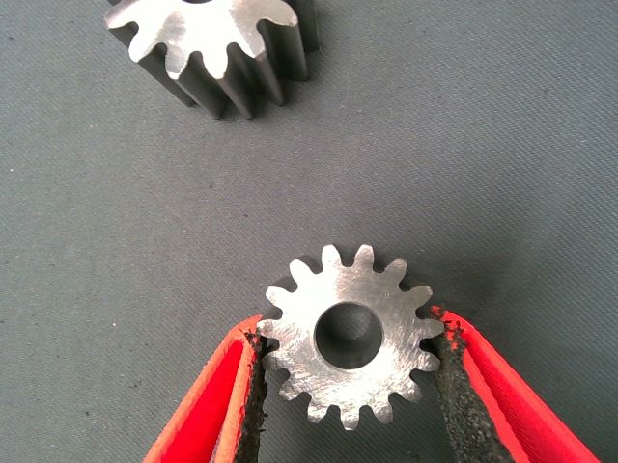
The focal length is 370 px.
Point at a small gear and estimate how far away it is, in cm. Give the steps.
Pixel: (382, 357)
Edges: (291, 272), (409, 400)
Span in the image = sqrt((409 - 291)**2 + (400 - 272)**2) = 174 px
True span ~ 3.8 cm
Depth = focal length * true span / span in the image = 370 * 3.8 / 174 = 8.1 cm
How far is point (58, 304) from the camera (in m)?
0.11
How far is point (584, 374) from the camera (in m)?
0.10
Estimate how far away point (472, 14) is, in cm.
9.8
